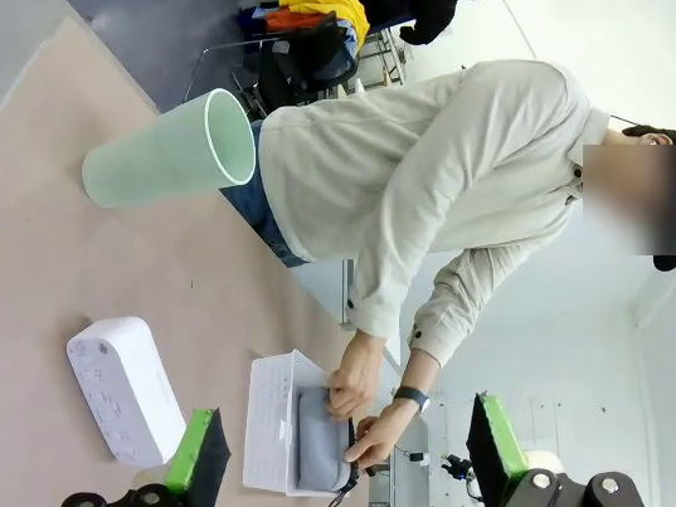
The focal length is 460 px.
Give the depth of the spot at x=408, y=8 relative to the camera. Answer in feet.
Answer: Approximately 8.3 ft
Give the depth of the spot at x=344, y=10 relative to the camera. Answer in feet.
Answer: Approximately 7.2 ft
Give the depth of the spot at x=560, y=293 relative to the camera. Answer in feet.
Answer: Approximately 10.1 ft
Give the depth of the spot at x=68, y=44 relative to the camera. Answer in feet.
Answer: Approximately 1.3 ft
